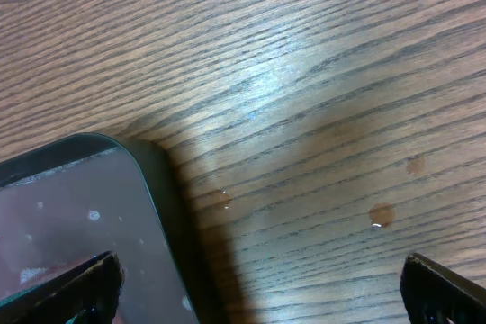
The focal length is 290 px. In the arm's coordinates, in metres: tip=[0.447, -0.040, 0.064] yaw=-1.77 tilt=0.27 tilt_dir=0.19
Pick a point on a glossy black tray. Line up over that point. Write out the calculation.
Glossy black tray: pixel (56, 216)
Where the gripper would land: (273, 201)
Offset right in the picture ≈ -0.134 m
Offset up in the picture ≈ -0.015 m
Picture right, in the arm's axes = (cos(yaw), sin(yaw)) = (cos(-1.77), sin(-1.77)) = (-0.198, -0.980)
Picture up, in the arm's axes = (-sin(yaw), cos(yaw)) = (0.980, -0.198)
Move = offset right × picture right + offset up × picture up = -0.134 × (-0.198, -0.980) + (-0.015) × (0.980, -0.198) = (0.012, 0.134) m
Goal = tip + move = (0.447, -0.040) + (0.012, 0.134) = (0.459, 0.094) m
Length of the move = √(0.012² + 0.134²) = 0.135 m
Already lined up (within 0.02 m)? 0.135 ≥ 0.02, so no
